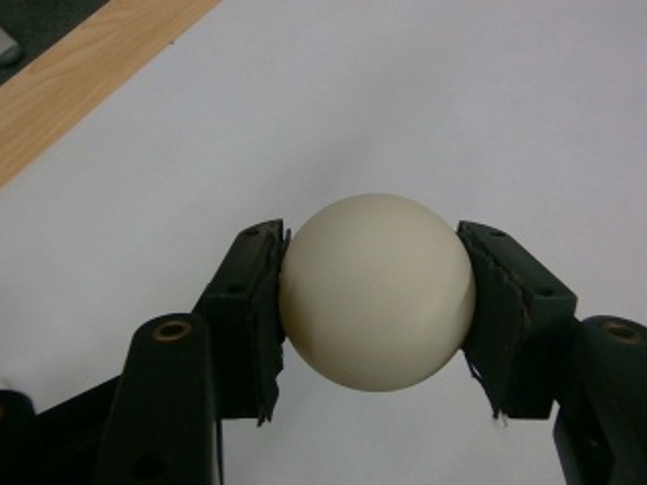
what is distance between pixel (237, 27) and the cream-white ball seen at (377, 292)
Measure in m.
Roughly 0.302 meters in a straight line.

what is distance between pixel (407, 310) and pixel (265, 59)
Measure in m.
Roughly 0.275 meters in a straight line.

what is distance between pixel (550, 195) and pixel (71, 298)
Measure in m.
Roughly 0.292 meters in a straight line.

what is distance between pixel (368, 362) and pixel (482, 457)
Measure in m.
Roughly 0.173 meters in a straight line.

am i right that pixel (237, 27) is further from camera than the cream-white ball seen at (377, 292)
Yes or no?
yes

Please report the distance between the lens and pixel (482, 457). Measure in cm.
The depth is 21.7 centimeters.

